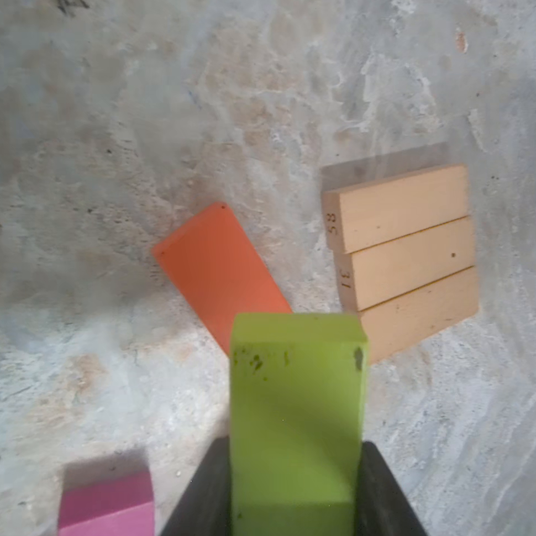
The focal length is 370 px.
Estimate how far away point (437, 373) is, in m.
0.21
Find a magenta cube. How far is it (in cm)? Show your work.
Pixel: (107, 510)
Opposite edges: (59, 512), (153, 512)
Span in pixels = 153 − 59 = 94 px
Physical span ≈ 3.0 cm
Distance = focal length × physical span ÷ span in pixels = 370 × 3.0 ÷ 94 = 11.8 cm
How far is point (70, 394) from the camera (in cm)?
12.9
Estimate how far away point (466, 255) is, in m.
0.19
